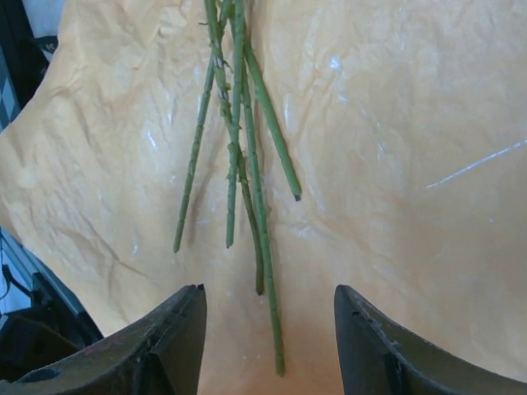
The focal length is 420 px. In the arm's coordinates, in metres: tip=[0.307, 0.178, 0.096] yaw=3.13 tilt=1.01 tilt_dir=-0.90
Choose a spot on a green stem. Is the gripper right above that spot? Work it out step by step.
Green stem: at (262, 96)
Spot straight below the gripper: (383, 261)
Gap right in the picture ≈ -0.079 m
Gap up in the picture ≈ 0.086 m
Picture right, in the arm's axes = (cos(yaw), sin(yaw)) = (cos(3.13), sin(3.13)) = (-1.000, 0.012)
Picture up, in the arm's axes = (-sin(yaw), cos(yaw)) = (-0.012, -1.000)
Move = gap right × picture right + gap up × picture up = -0.079 × (-1.000, 0.012) + 0.086 × (-0.012, -1.000) = (0.078, -0.087) m
Goal = tip + move = (0.307, 0.178) + (0.078, -0.087) = (0.385, 0.091) m
Length of the move = √(0.078² + (-0.087)²) = 0.117 m
Lined up (within 0.02 m)? 0.117 ≥ 0.02, so no
